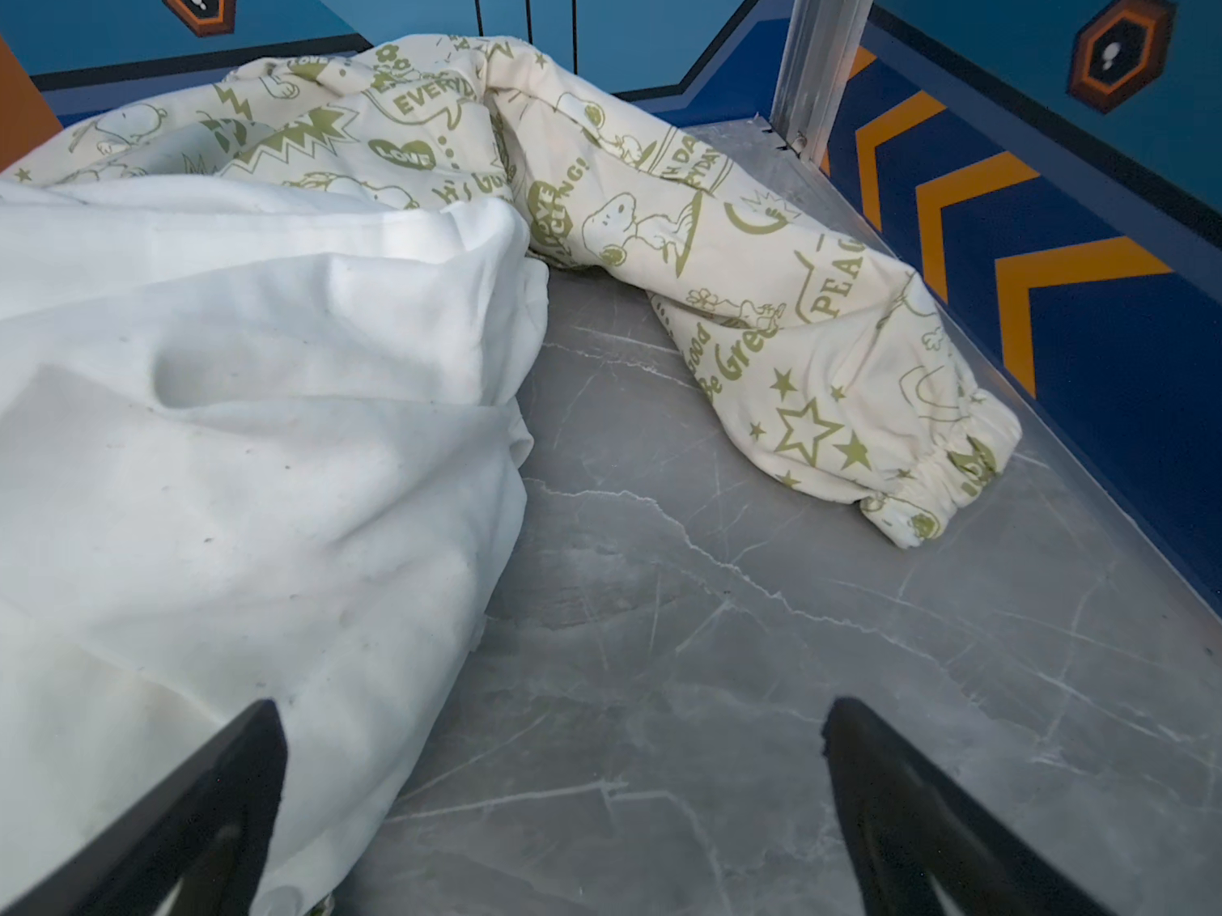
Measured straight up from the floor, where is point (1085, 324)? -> Approx. 0.0 inches.
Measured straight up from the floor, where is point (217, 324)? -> Approx. 5.5 inches.
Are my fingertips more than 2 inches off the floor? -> Yes.
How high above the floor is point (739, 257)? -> Approx. 2.5 inches.
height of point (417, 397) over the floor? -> Approx. 4.0 inches.
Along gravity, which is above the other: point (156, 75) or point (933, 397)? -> Point (156, 75).
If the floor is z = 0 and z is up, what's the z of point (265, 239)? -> Approx. 5.2 inches.
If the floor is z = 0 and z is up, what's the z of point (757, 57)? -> Approx. 0.9 inches.
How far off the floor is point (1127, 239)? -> Approx. 1.8 inches.
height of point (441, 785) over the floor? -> Approx. 0.0 inches.
